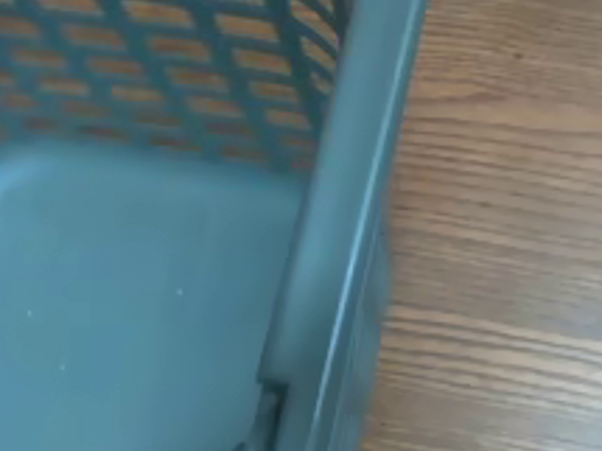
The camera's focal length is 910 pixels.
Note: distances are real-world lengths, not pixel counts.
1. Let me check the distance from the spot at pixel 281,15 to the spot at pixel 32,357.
They're about 25.7 cm apart.
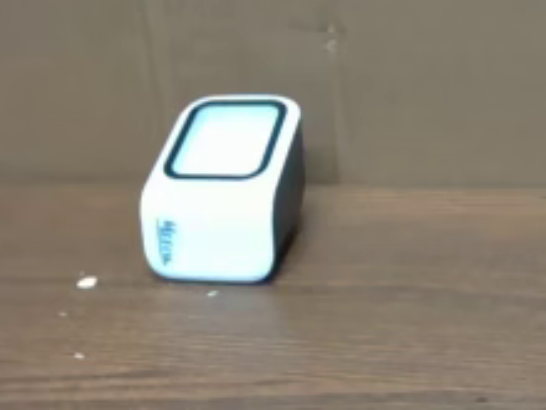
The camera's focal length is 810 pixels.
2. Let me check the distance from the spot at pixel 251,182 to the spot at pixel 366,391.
They're about 16.8 cm apart.
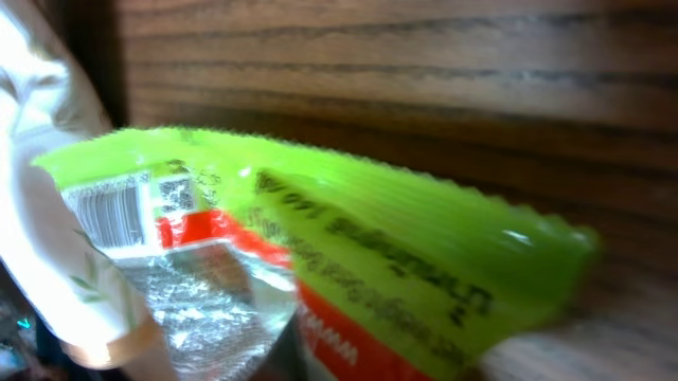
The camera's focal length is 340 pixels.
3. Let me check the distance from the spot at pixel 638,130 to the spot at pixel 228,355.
They're about 12.0 cm apart.
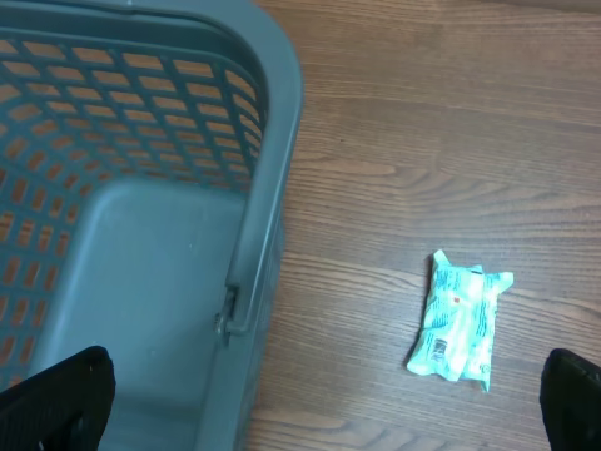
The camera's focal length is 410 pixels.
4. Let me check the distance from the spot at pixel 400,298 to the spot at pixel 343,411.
They're about 13.0 cm apart.
